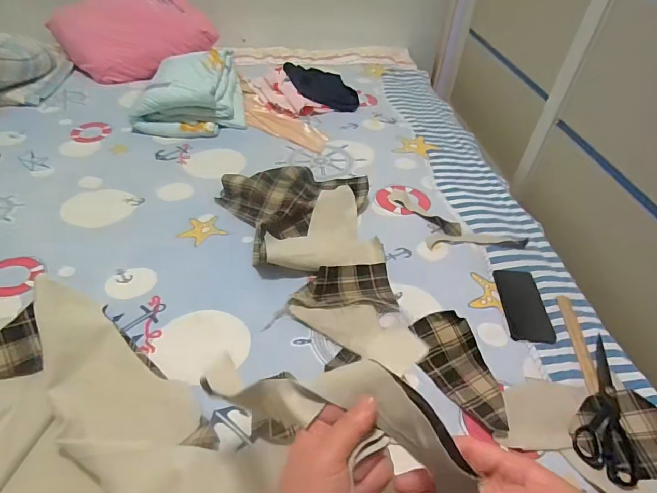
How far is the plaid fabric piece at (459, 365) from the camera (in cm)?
65.0
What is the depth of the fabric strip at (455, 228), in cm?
92.5
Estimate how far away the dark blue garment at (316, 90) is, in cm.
145.7
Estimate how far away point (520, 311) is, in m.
0.796
